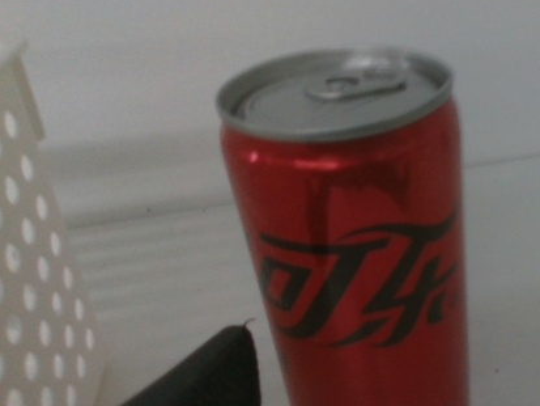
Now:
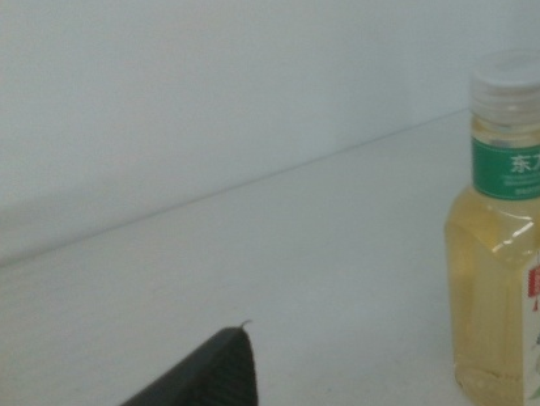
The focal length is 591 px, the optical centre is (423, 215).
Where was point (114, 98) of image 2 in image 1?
out of view
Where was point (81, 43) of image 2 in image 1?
out of view
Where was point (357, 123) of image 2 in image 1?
out of view
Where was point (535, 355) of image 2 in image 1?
out of view
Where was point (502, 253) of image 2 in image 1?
out of view
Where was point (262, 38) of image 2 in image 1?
out of view
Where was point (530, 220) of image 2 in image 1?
out of view
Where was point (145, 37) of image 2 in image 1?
out of view
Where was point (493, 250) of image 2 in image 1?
out of view
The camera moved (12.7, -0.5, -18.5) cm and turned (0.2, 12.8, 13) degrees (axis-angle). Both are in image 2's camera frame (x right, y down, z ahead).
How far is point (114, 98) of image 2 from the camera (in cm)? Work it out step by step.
In image 1: out of view, so can't triangulate
Depth by eye ≈ 51.2 cm
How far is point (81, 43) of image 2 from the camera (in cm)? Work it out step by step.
In image 1: out of view, so can't triangulate
Depth by eye ≈ 47.8 cm
